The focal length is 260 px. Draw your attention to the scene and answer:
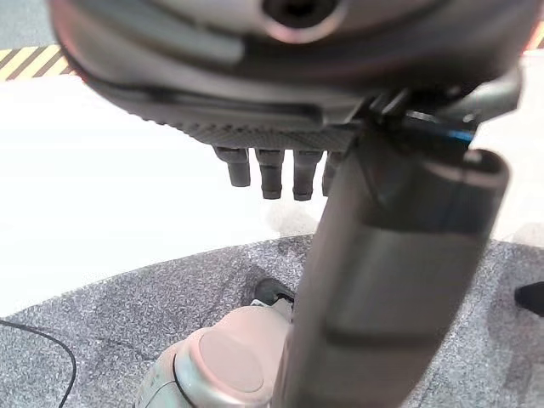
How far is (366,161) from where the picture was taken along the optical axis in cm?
6.0

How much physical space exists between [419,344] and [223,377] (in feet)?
0.504

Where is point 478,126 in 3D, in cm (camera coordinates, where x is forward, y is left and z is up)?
(6.3, -4.7, 2.2)

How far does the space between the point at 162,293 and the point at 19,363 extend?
292 millimetres

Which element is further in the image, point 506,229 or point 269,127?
point 506,229

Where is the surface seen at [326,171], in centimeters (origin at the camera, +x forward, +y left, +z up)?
(15.7, -2.6, 2.7)

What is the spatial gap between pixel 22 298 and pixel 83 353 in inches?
6.40

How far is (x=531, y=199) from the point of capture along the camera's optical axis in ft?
1.975

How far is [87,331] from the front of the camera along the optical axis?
19.67 inches

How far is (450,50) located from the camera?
4.9cm

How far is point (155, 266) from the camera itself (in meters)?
0.523

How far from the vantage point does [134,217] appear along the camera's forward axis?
1.752 feet

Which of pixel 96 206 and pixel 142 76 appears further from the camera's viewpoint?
pixel 96 206

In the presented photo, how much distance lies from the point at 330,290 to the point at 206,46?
6.4 cm

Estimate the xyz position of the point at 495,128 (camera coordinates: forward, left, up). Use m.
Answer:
(0.614, -0.505, 0.208)

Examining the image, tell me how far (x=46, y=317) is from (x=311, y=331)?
64.9 cm

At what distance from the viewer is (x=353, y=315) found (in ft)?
0.220

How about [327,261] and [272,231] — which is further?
[272,231]

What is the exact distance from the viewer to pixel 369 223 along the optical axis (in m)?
0.060

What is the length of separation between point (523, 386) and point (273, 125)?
0.813 metres

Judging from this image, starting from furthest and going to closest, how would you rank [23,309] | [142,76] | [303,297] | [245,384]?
[23,309] → [245,384] → [303,297] → [142,76]

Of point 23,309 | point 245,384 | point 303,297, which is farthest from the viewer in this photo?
point 23,309

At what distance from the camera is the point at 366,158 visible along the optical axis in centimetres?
6.1
